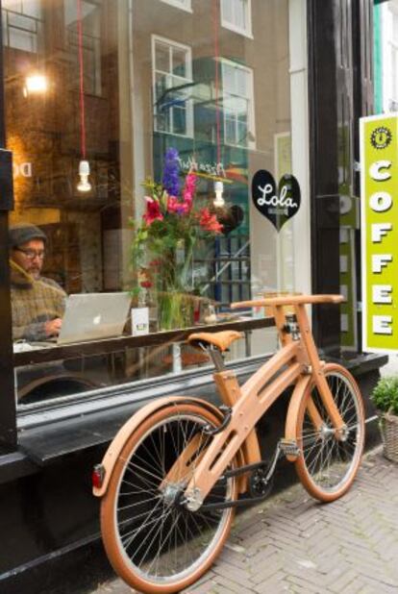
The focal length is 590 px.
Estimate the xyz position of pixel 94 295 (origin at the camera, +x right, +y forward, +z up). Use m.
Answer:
(-0.68, 3.82, 0.01)

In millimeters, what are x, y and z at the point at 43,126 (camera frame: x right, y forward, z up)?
(-1622, 6145, 1783)

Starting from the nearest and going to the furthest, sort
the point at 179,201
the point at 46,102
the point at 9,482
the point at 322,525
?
the point at 9,482 → the point at 322,525 → the point at 179,201 → the point at 46,102

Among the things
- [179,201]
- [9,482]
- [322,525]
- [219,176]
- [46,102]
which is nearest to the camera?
[9,482]

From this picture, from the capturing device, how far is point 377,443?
502cm

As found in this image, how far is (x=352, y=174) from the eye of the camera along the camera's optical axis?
16.4 ft

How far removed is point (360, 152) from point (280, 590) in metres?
3.41

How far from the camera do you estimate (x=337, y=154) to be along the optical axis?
4828 mm

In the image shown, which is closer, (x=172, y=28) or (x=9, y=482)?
(x=9, y=482)

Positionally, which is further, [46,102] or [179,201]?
[46,102]

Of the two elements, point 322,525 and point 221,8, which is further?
point 221,8

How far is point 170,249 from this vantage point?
432 cm

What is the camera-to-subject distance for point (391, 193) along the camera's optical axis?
4.54 metres

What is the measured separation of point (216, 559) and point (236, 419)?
2.56 ft

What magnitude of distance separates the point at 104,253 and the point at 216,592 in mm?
3421

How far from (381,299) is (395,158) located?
3.60ft

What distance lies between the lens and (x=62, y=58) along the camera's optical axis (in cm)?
595

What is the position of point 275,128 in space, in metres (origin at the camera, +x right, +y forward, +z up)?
(0.68, 5.22, 1.50)

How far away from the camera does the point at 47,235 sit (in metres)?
4.58

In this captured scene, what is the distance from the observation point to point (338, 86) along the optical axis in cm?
477

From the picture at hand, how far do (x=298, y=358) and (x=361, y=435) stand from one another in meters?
1.02

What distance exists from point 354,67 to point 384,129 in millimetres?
849

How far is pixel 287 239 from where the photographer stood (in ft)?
16.7
